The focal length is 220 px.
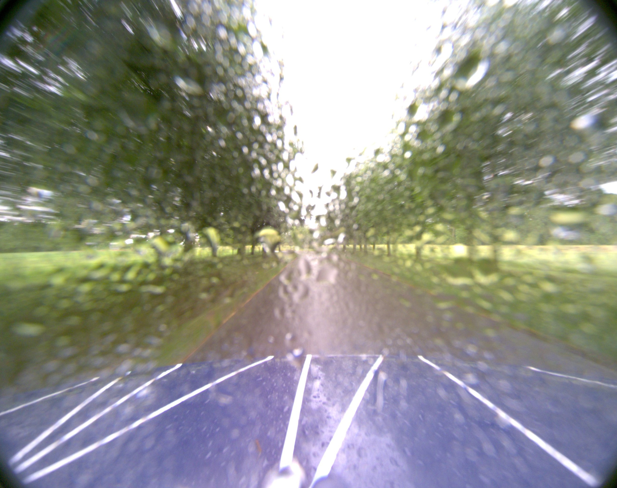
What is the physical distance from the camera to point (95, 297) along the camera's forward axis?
806cm

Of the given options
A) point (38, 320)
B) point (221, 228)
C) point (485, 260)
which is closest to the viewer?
point (38, 320)

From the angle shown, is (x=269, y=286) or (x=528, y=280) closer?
(x=269, y=286)

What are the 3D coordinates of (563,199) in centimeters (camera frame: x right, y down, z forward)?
(1437, -265, 1227)

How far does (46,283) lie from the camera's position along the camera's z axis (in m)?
9.39

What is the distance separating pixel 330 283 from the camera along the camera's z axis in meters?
9.32

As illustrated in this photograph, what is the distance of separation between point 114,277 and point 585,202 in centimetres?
2657

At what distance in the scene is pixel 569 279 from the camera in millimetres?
11190

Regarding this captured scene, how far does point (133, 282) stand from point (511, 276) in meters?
21.2

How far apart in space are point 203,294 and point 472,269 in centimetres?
1155

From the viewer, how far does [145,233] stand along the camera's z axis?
18729mm

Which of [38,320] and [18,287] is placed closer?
[38,320]

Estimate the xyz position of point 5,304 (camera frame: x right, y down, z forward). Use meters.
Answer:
(-10.06, 1.92, 7.16)

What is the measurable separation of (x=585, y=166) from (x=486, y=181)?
175 inches

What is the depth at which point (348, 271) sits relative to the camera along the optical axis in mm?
13358

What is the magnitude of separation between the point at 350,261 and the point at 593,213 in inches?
607

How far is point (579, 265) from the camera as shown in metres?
16.8

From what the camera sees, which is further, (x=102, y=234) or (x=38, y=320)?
(x=102, y=234)

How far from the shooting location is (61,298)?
319 inches

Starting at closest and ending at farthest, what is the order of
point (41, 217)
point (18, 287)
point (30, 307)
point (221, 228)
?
1. point (30, 307)
2. point (18, 287)
3. point (41, 217)
4. point (221, 228)

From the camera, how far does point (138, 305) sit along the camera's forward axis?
267 inches

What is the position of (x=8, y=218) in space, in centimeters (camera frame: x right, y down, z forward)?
(-1204, -110, 867)

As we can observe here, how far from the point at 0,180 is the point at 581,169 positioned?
23785 mm
